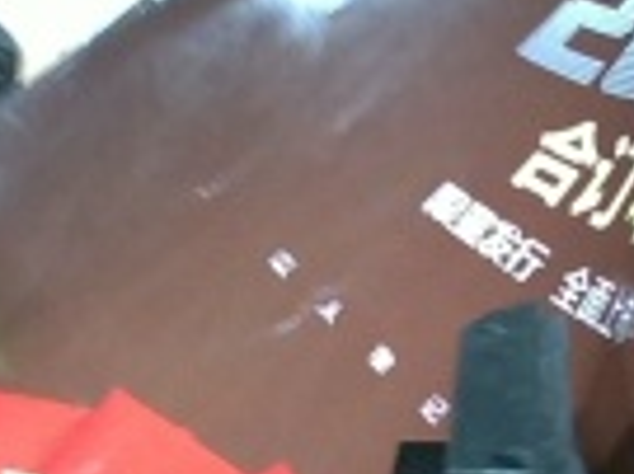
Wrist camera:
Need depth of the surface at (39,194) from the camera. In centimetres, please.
About 20.0 cm.
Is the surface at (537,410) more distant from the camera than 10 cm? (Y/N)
N.
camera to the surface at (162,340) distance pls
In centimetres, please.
About 17.4 cm.
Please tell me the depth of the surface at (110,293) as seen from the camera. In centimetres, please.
About 18.4 cm.
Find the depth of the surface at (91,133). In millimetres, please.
About 202 mm.
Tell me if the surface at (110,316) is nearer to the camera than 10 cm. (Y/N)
N.
